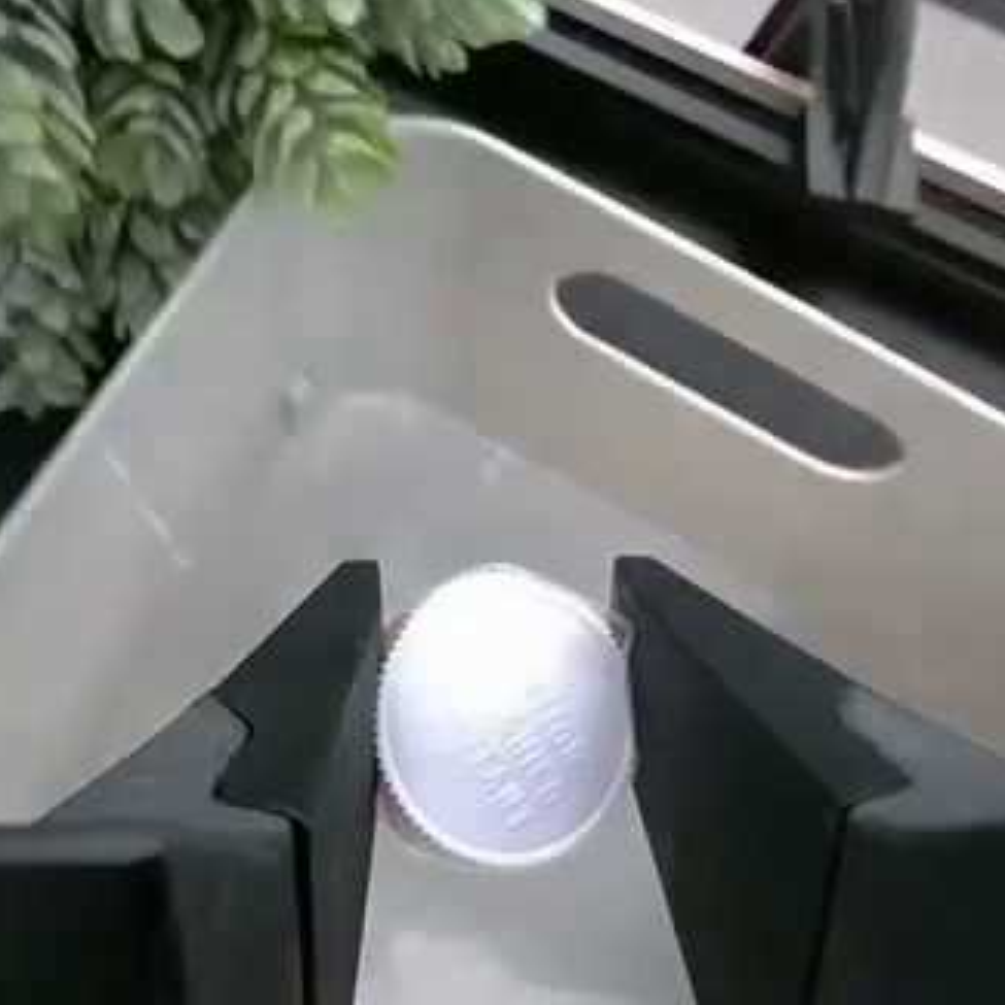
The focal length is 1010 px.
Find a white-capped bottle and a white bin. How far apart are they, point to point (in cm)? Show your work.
White-capped bottle: at (502, 712), depth ≈ 9.2 cm
White bin: at (923, 561), depth ≈ 15.3 cm
Gap in the image plane ≈ 6.9 cm
Depth gap = 15.3 − 9.2 = 6.1 cm
Distance = √(gap in the image plane² + depth gap²) = √(6.9² + 6.1²) = 9.2 cm
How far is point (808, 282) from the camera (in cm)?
22.9
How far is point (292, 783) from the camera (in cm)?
6.3
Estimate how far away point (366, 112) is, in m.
0.119
